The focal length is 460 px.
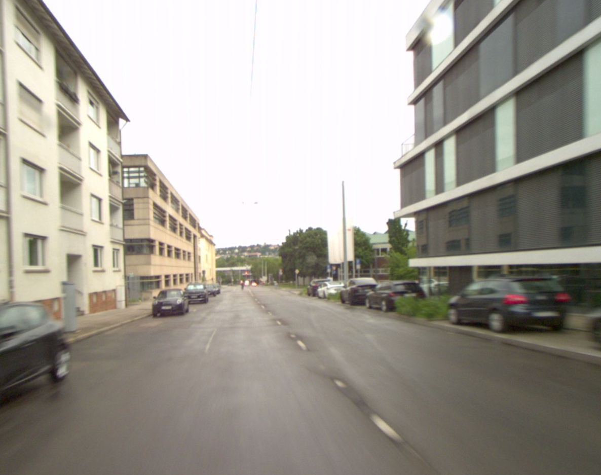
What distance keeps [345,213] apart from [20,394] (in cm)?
3688

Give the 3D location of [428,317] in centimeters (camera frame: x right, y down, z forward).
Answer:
(442, 294, 1716)

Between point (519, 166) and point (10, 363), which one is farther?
point (519, 166)

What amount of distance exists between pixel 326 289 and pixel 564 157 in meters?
21.9

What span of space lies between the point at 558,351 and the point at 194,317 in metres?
15.9

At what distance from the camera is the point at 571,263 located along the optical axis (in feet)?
57.4

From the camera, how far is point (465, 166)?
85.5 ft

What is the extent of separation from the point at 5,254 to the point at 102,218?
38.2ft

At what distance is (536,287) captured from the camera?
547 inches

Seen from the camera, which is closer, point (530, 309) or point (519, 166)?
point (530, 309)

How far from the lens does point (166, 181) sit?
203ft

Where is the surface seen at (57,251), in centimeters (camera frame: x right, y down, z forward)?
(-1047, 59, 1843)

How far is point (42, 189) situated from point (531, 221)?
19.9 metres

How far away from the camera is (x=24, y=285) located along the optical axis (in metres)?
15.3

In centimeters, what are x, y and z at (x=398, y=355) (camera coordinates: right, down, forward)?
(198, 253, 1000)

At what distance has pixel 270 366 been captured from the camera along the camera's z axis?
8756mm

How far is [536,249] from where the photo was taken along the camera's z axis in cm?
2006

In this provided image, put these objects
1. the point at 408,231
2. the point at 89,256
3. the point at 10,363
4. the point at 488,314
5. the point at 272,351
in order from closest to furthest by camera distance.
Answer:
the point at 10,363 → the point at 272,351 → the point at 488,314 → the point at 89,256 → the point at 408,231

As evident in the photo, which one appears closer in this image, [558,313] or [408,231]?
[558,313]

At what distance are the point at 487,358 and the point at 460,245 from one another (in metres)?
17.2

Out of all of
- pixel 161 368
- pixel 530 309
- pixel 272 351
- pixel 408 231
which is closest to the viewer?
pixel 161 368

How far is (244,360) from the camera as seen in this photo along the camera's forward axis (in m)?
9.51

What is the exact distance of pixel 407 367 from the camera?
8.63m
